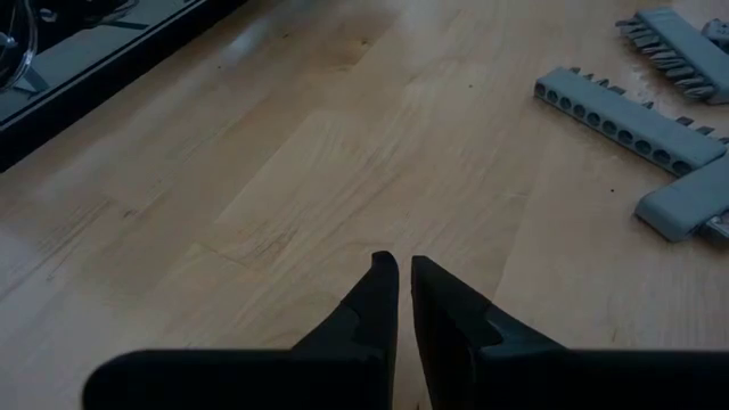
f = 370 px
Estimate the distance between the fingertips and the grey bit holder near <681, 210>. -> ~4.5 in
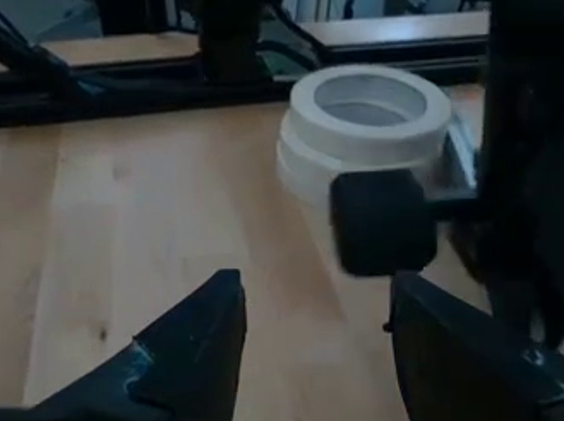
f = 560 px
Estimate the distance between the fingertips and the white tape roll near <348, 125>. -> ~10.4 in
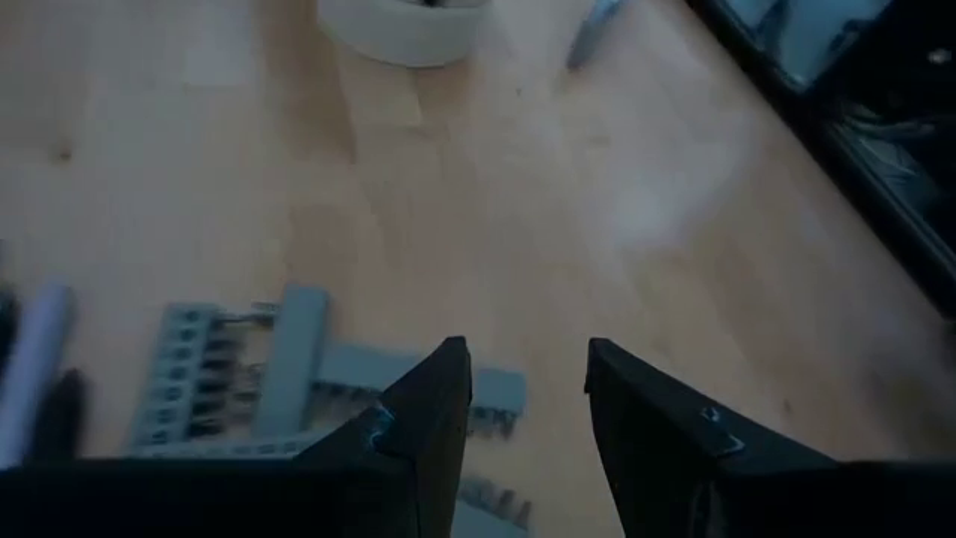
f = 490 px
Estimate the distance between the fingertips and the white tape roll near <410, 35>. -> ~9.9 in
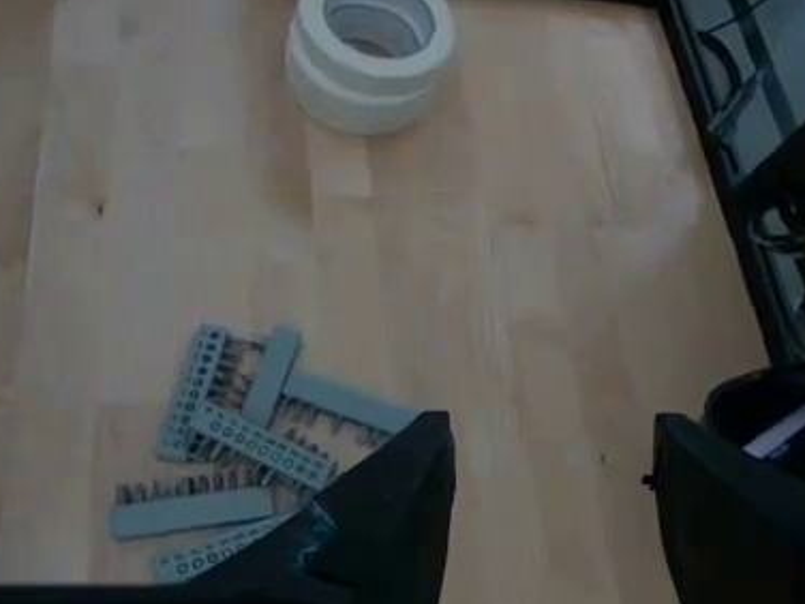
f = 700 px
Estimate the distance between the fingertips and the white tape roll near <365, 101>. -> ~16.9 in
